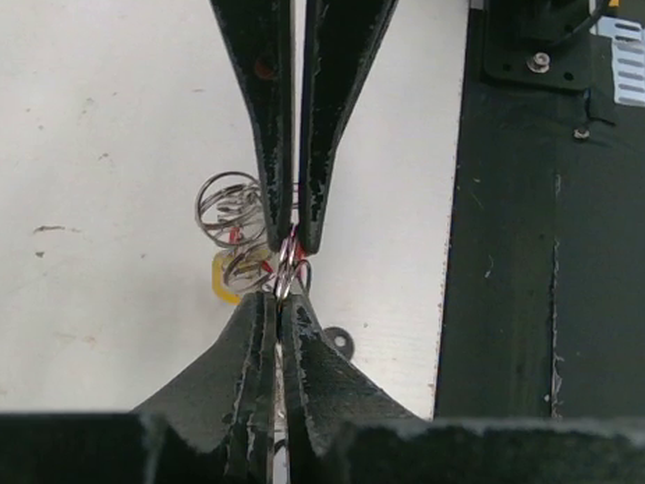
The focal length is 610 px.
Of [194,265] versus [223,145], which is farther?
[223,145]

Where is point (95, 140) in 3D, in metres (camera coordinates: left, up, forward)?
(0.142, 0.064, 0.369)

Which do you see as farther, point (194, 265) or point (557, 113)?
point (557, 113)

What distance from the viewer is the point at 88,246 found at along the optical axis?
1.131ft

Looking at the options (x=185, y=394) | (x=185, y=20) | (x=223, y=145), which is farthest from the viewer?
(x=185, y=20)

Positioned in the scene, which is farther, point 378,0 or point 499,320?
point 499,320

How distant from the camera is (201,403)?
0.081 m

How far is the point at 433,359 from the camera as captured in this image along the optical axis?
13.20 inches

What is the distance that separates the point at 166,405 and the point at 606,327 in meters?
0.324

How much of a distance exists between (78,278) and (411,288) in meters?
0.190

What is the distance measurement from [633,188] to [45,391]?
0.363 m

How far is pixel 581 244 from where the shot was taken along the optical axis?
0.366 meters

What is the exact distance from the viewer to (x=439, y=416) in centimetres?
32.5

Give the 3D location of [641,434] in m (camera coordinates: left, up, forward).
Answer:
(-0.018, -0.011, 0.035)

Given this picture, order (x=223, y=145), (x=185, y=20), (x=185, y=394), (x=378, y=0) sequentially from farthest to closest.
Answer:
1. (x=185, y=20)
2. (x=223, y=145)
3. (x=378, y=0)
4. (x=185, y=394)

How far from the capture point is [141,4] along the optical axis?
16.00 inches

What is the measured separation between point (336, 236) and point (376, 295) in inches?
1.64

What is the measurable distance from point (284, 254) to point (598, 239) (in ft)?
0.906

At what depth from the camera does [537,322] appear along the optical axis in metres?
0.348

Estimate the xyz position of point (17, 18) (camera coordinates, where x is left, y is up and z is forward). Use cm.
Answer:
(20.8, 15.2, 39.5)

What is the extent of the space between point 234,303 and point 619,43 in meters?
0.317

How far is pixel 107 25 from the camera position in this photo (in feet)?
1.309

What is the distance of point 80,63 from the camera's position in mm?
387
